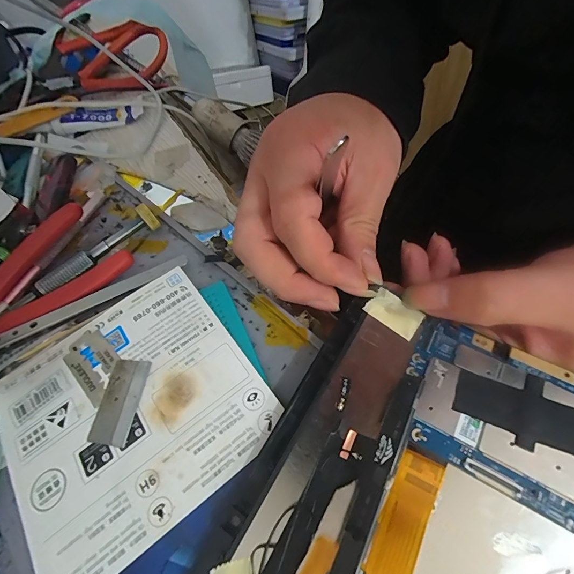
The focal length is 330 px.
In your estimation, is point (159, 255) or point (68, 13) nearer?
point (159, 255)

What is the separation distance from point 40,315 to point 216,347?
0.110 m

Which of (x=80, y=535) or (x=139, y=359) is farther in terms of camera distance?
(x=139, y=359)

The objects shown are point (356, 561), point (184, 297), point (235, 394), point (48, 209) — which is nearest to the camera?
point (356, 561)

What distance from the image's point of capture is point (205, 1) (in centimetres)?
76.2

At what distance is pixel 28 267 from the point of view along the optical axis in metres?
0.212

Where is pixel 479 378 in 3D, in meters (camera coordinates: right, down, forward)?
(0.080, 0.038, 0.139)

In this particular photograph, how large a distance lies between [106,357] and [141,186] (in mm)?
144

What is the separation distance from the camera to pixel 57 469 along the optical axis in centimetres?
14.8

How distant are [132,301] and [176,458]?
0.089 m

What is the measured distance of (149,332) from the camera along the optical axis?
17.7 centimetres

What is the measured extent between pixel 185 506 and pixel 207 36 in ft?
3.205

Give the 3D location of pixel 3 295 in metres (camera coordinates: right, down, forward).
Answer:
(-0.175, 0.005, 0.204)

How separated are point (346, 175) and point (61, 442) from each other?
0.186 meters

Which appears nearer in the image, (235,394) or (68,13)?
(235,394)

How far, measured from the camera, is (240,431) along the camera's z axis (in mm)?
148

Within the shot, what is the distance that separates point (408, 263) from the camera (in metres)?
0.176

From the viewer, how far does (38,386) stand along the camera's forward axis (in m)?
0.168

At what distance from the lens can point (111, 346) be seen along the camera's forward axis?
0.575 feet

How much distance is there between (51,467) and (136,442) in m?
0.039

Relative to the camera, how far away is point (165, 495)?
0.453ft

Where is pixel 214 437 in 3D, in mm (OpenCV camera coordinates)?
(-32, 67, 147)

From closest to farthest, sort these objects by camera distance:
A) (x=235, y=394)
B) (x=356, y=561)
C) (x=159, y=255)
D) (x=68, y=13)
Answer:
1. (x=356, y=561)
2. (x=235, y=394)
3. (x=159, y=255)
4. (x=68, y=13)
